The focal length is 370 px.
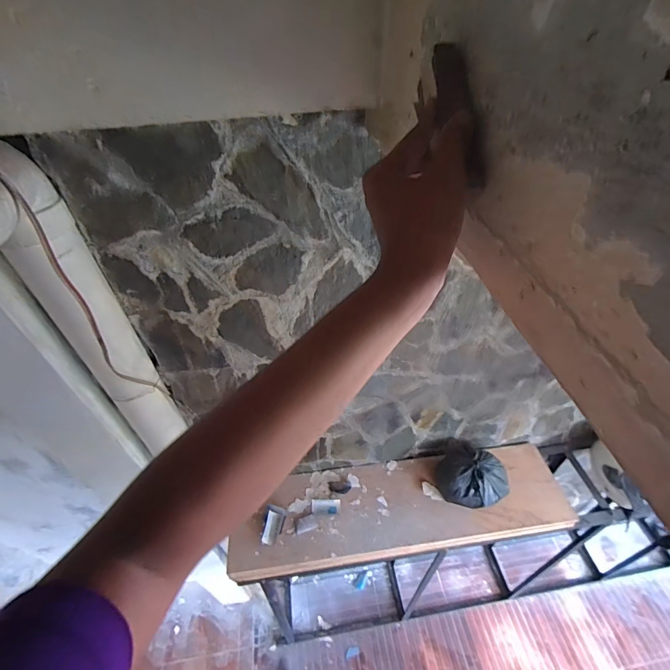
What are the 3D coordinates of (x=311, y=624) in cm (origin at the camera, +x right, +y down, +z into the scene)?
(-13.2, 162.2, 206.7)

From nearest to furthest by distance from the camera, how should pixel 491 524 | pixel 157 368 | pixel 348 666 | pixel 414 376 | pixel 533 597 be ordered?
pixel 157 368, pixel 414 376, pixel 491 524, pixel 348 666, pixel 533 597

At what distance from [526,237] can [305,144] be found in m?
0.49

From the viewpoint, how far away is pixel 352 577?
219.5 cm

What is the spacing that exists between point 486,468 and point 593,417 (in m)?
1.23

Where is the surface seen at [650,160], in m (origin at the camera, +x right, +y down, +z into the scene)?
(0.126, -0.069, 0.147)

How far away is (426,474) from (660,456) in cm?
132.9

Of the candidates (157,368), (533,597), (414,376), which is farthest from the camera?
(533,597)

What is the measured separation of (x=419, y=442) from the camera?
136.8cm

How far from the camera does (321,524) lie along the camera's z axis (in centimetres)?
125.3

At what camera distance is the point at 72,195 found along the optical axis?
616 millimetres

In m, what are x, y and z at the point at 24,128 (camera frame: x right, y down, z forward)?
(-0.387, -0.257, 0.458)

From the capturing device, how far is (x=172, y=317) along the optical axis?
0.81 meters

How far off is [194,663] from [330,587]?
2.594 feet

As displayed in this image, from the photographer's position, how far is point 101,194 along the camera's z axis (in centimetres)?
62.0

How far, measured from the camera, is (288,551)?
1.19 metres

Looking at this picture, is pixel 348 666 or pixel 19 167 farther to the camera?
pixel 348 666

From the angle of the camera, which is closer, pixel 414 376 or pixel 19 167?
pixel 19 167

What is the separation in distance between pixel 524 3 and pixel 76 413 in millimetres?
1627

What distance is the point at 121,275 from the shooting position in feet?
2.39

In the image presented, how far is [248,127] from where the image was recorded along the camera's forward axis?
1.895 feet

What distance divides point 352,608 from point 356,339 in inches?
95.78

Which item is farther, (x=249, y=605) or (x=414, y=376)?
(x=249, y=605)
